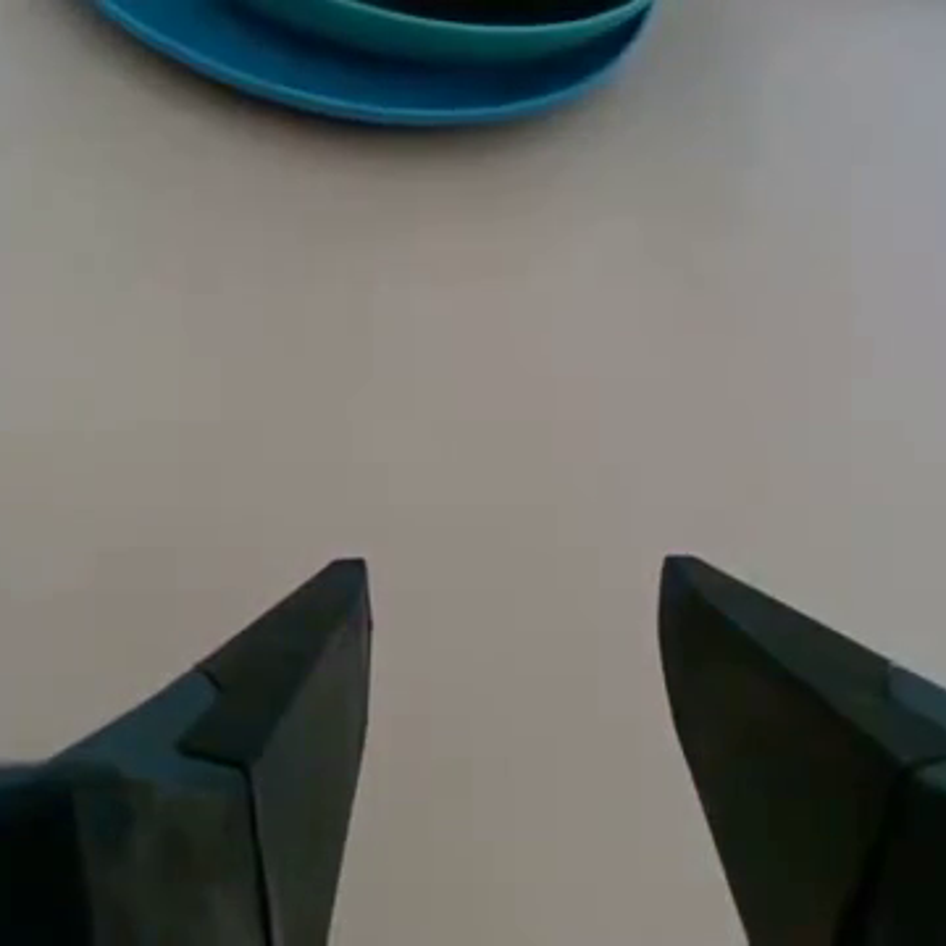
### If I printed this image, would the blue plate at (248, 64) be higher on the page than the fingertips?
yes

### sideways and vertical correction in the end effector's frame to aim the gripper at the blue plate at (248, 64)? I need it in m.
left: 0.069, up: 0.083

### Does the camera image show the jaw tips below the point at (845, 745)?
no

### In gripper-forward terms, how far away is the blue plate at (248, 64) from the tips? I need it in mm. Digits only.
209

